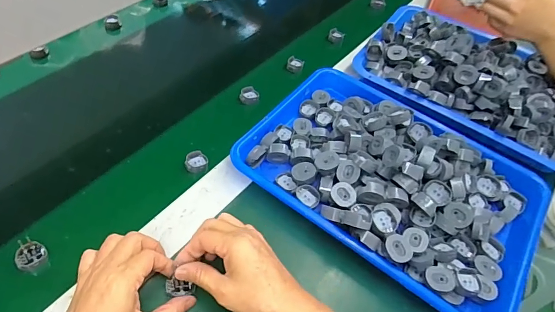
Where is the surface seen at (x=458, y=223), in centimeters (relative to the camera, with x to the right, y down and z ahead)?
(19.2, 7.3, 43.7)

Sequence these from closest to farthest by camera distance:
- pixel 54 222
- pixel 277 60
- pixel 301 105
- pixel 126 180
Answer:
pixel 54 222
pixel 126 180
pixel 301 105
pixel 277 60

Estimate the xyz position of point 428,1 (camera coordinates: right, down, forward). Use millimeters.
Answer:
(293, -306, 800)

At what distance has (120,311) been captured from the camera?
29.6 centimetres

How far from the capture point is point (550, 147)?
56.5 cm

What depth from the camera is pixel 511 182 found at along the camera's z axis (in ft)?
1.721

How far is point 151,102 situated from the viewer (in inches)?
37.64

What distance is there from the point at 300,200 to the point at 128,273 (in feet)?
0.681

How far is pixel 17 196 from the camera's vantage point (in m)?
0.740

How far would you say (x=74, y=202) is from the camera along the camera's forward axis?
0.423 m

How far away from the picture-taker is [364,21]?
31.08 inches

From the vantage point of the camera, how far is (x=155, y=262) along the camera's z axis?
34.8cm

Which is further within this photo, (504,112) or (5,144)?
(5,144)

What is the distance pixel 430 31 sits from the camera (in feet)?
2.101

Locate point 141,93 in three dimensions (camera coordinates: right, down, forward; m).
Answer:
(-0.345, -0.159, 0.919)

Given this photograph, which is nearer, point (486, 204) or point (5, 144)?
point (486, 204)

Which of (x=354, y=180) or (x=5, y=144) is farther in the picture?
(x=5, y=144)

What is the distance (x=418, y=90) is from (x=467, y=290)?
0.277 metres

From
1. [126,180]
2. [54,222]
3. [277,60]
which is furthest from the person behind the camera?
[277,60]

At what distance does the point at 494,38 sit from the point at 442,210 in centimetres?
37.9

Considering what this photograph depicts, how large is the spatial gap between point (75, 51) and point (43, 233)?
44.4 cm

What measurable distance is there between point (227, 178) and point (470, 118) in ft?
1.147

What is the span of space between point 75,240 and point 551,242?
2.805 ft
